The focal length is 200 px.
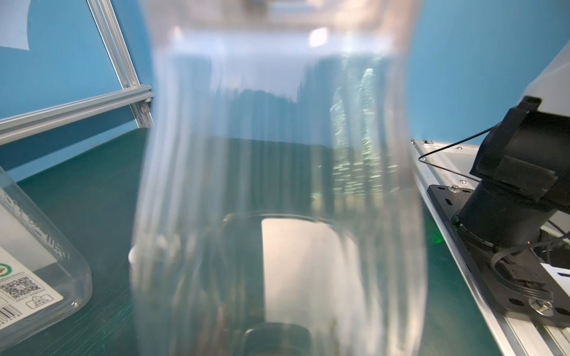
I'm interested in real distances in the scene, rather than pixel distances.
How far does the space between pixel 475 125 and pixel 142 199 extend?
65.6 cm

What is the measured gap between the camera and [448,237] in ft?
0.825

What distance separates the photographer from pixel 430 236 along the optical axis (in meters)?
0.254

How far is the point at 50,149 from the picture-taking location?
1.298 ft

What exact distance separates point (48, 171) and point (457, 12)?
78.9 centimetres

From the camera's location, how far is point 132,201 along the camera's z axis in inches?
11.98

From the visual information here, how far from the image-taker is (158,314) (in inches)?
6.99

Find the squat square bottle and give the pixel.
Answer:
[31,262]

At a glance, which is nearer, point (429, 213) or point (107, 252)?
point (107, 252)

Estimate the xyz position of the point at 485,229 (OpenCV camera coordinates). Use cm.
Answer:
(22.8, 3.7, 22.3)

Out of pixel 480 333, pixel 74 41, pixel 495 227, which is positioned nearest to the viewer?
pixel 480 333

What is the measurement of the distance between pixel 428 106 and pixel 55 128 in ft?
2.522

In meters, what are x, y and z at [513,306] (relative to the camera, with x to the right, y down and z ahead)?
(0.211, 0.096, 0.180)

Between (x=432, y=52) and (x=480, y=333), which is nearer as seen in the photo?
(x=480, y=333)

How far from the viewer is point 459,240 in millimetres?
238

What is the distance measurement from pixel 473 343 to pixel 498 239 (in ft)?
0.378

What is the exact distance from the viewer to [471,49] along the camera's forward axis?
366 mm

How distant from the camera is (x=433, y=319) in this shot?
180 millimetres
